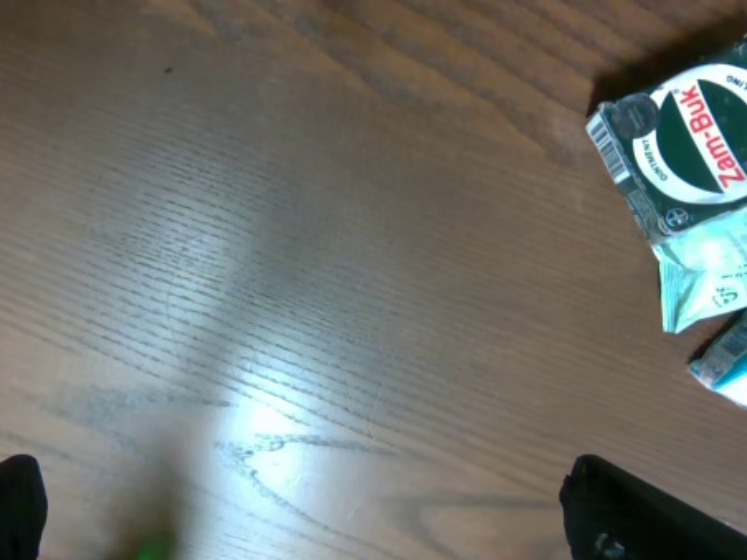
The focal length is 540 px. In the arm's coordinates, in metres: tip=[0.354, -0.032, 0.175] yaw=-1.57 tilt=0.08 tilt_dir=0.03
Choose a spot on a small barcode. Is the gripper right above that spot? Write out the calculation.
Small barcode: at (597, 126)
Going straight down, the gripper lands at: (297, 232)
Gap right in the image ≈ 0.129 m
Gap up in the image ≈ 0.053 m
Image right, in the arm's axes = (cos(yaw), sin(yaw)) = (cos(-1.57), sin(-1.57)) = (0.001, -1.000)
Image up, in the arm's axes = (-sin(yaw), cos(yaw)) = (1.000, 0.001)
Move = gap right × image right + gap up × image up = 0.129 × (0.001, -1.000) + 0.053 × (1.000, 0.001) = (0.053, -0.129) m
Target = tip + move = (0.354, -0.032) + (0.053, -0.129) = (0.407, -0.161) m
Distance to move = √(0.053² + (-0.129)²) = 0.139 m
Lined up (within 0.02 m)? 0.139 ≥ 0.02, so no
